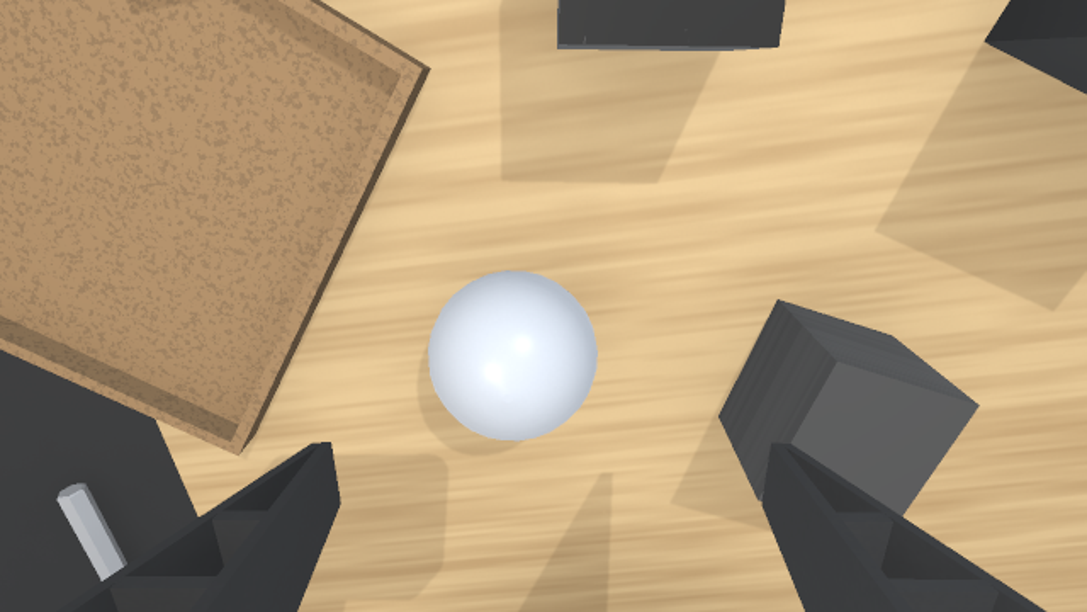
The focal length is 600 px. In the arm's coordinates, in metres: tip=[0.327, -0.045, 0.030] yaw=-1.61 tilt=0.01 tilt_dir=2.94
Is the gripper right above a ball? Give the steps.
Ball: at (512, 356)
Going straight down, the gripper lands at: (550, 396)
Gap right in the image: about -0.008 m
Gap up in the image: about 0.011 m
Image right, in the arm's axes = (cos(yaw), sin(yaw)) = (cos(-1.61), sin(-1.61)) = (-0.039, -0.999)
Image up, in the arm's axes = (-sin(yaw), cos(yaw)) = (0.999, -0.039)
Move = gap right * image right + gap up * image up = -0.008 * (-0.039, -0.999) + 0.011 * (0.999, -0.039) = (0.011, 0.008) m
New position = tip + move = (0.327, -0.045) + (0.011, 0.008) = (0.338, -0.037) m
Distance to move = sqrt(0.011^2 + 0.008^2) = 0.014 m
Lined up (within 0.02 m)? 0.014 < 0.02, so yes
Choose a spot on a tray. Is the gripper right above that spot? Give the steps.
Tray: at (184, 191)
Going straight down, the gripper lands at: (550, 396)
Gap right in the image: about -0.096 m
Gap up in the image: about 0.039 m
Image right, in the arm's axes = (cos(yaw), sin(yaw)) = (cos(-1.61), sin(-1.61)) = (-0.039, -0.999)
Image up, in the arm's axes = (-sin(yaw), cos(yaw)) = (0.999, -0.039)
Move = gap right * image right + gap up * image up = -0.096 * (-0.039, -0.999) + 0.039 * (0.999, -0.039) = (0.043, 0.094) m
New position = tip + move = (0.327, -0.045) + (0.043, 0.094) = (0.370, 0.049) m
Distance to move = sqrt(0.043^2 + 0.094^2) = 0.103 m
Lined up (within 0.02 m)? 0.103 >= 0.02, so no
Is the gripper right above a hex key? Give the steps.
Hex key: at (92, 529)
Going straight down, the gripper lands at: (550, 396)
Gap right in the image: about -0.151 m
Gap up in the image: about -0.071 m
Image right, in the arm's axes = (cos(yaw), sin(yaw)) = (cos(-1.61), sin(-1.61)) = (-0.039, -0.999)
Image up, in the arm's axes = (-sin(yaw), cos(yaw)) = (0.999, -0.039)
Move = gap right * image right + gap up * image up = -0.151 * (-0.039, -0.999) + (-0.071) * (0.999, -0.039) = (-0.065, 0.154) m
New position = tip + move = (0.327, -0.045) + (-0.065, 0.154) = (0.262, 0.109) m
Distance to move = sqrt((-0.065)^2 + 0.154^2) = 0.167 m
Lined up (within 0.02 m)? 0.167 >= 0.02, so no
